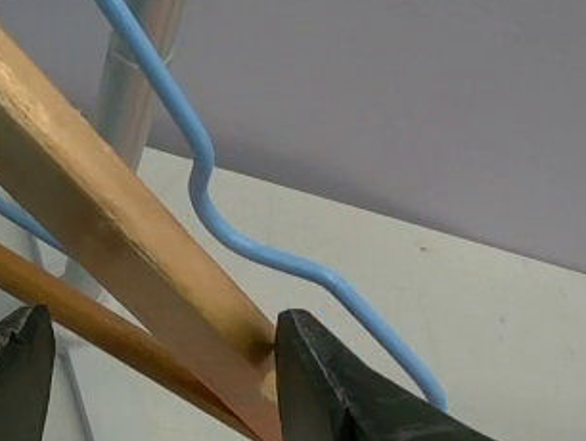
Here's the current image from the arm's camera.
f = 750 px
Is the spot at pixel <428, 75> nearer than 8 in to the camera or not? Return JSON.
=> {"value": false}
Is the spot at pixel <81, 211> less than 10 in from the camera? Return JSON.
=> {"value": true}
Which of the spot at pixel <397, 286> and the spot at pixel <39, 39> is the camera farther from? Return JSON.
=> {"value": "spot at pixel <397, 286>"}
Camera distance of the spot at pixel <121, 413> (inches)? Return JSON.
=> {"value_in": 17}
In three-dimensional space, how far apart are the spot at pixel <39, 39> and the spot at pixel <35, 294> (inches)? Return JSON.
=> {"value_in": 15}
